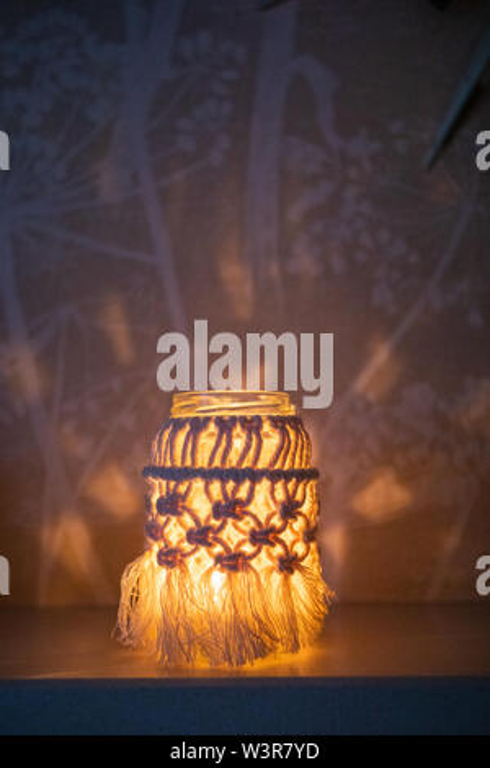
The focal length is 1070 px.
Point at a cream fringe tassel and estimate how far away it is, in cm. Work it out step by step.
Pixel: (219, 611)
Edge pixels: (118, 613), (325, 611)
Apparent size = √((325 - 118)² + (613 - 611)²) = 207 px
Physical size ≈ 10.3 cm
Depth = focal length × physical size / apparent size = 1070 × 10.3 / 207 = 53.2 cm
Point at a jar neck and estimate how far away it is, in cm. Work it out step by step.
Pixel: (231, 404)
Edge pixels: (172, 404), (293, 404)
Apparent size = 293 - 172 = 121 px
Physical size ≈ 6.4 cm
Depth = focal length × physical size / apparent size = 1070 × 6.4 / 121 = 56.6 cm
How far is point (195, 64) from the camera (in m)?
0.691
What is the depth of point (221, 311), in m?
0.682
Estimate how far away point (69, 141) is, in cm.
69.0
